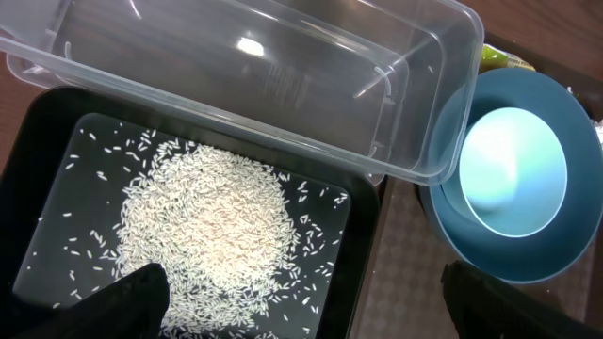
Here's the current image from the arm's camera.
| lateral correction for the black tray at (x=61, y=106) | Left: 18.7cm. |
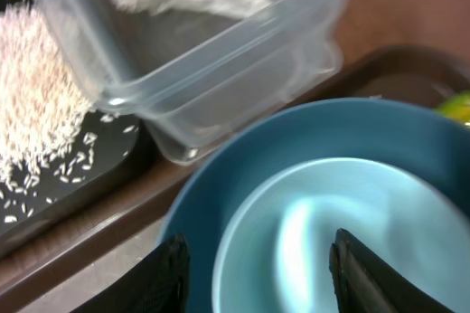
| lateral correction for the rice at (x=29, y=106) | Left: 17.3cm. |
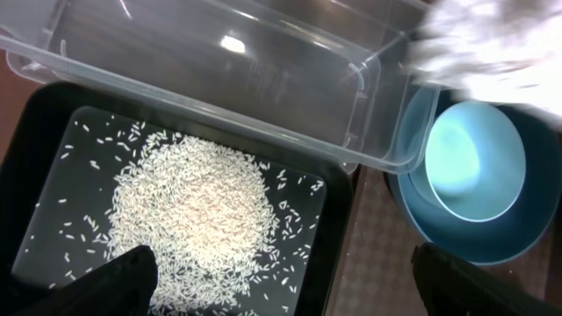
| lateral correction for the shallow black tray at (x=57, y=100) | Left: 18.6cm. |
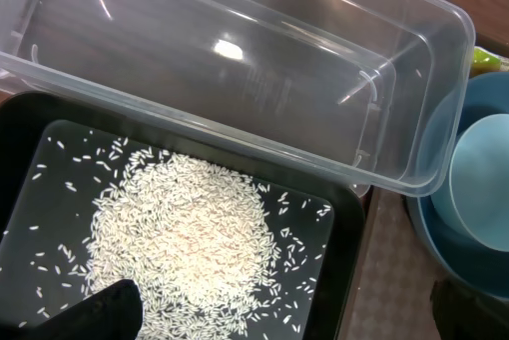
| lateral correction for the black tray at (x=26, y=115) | Left: 18.8cm. |
